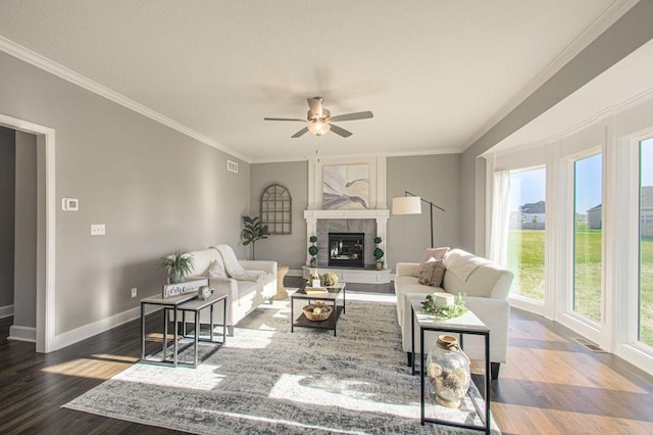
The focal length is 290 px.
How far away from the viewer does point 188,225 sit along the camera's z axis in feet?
15.3

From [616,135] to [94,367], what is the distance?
17.6ft

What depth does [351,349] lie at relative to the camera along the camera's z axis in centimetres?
281

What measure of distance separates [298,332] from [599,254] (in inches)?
138

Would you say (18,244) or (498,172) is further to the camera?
(498,172)

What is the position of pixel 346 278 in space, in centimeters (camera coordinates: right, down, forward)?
(42, 129, 604)

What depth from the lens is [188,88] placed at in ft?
10.5

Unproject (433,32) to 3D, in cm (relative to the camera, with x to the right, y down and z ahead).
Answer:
(84, -146, 224)

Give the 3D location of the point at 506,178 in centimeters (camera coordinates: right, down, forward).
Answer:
(283, -62, 448)

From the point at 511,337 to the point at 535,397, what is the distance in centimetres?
125

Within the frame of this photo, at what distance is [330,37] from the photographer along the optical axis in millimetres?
2309

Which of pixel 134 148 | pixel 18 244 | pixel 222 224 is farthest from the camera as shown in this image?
pixel 222 224

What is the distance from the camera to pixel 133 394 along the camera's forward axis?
206cm

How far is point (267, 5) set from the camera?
197cm

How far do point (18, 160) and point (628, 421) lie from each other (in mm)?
5616

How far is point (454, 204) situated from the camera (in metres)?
5.97

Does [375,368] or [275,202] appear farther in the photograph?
[275,202]

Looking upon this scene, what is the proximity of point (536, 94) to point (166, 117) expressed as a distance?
15.2 feet

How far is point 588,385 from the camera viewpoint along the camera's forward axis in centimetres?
223

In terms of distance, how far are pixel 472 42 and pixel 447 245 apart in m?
4.34

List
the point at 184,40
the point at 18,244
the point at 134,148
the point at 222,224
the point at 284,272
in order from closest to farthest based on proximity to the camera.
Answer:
the point at 184,40
the point at 18,244
the point at 134,148
the point at 284,272
the point at 222,224

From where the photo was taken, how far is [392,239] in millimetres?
6223

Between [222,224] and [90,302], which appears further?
[222,224]
